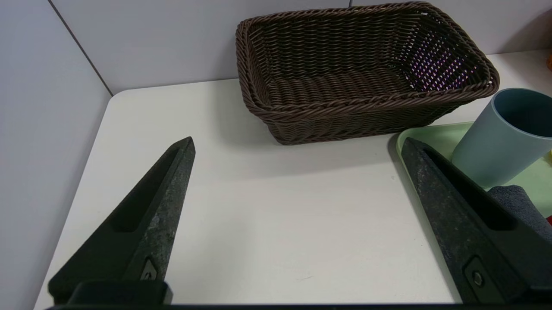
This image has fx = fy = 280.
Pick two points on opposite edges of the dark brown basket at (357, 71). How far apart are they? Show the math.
Actual span ≈ 29.7 cm
Edge pixels: (240, 83), (487, 59)
Span in the image = √((487 − 240)² + (83 − 59)²) = 248 px
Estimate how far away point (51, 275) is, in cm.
29.8
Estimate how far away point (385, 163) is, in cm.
36.5
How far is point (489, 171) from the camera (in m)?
0.304
